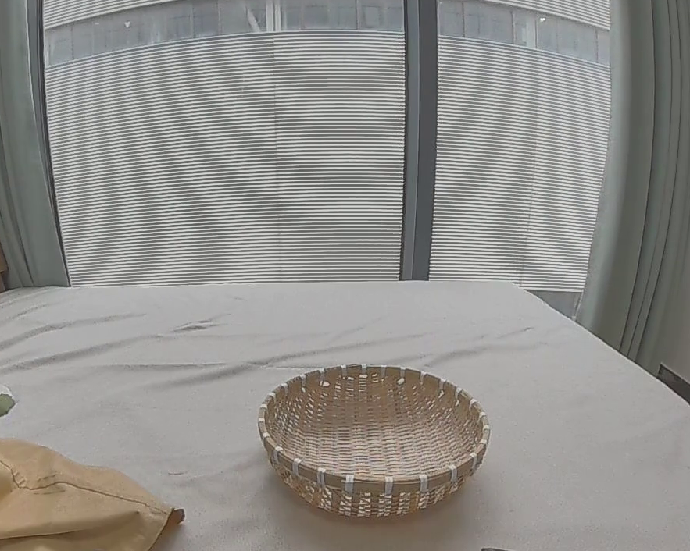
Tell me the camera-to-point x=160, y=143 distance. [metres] 1.39 m
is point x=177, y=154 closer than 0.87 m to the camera no
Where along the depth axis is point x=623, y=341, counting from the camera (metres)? 1.44 m
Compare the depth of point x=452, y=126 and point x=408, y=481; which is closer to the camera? point x=408, y=481
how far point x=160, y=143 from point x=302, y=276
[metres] 0.73 m
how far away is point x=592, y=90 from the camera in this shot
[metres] 1.37 m
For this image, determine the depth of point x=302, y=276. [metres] 1.54 m
